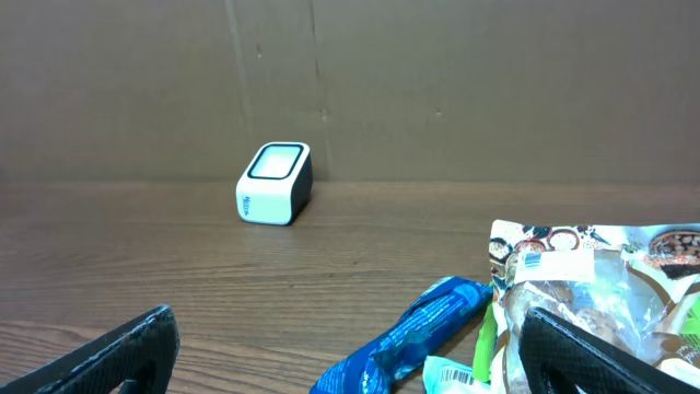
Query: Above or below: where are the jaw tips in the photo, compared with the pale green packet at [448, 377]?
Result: In the photo, the jaw tips are above the pale green packet at [448, 377].
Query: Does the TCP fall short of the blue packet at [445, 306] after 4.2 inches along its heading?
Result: Yep.
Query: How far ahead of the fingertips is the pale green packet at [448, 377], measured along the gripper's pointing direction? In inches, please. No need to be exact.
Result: 4 inches along the approach axis.
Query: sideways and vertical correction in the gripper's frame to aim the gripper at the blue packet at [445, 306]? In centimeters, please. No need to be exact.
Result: It's 8 centimeters right and 14 centimeters down.
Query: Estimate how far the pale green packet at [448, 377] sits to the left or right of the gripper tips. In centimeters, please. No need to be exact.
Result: Probably 7 centimeters right.
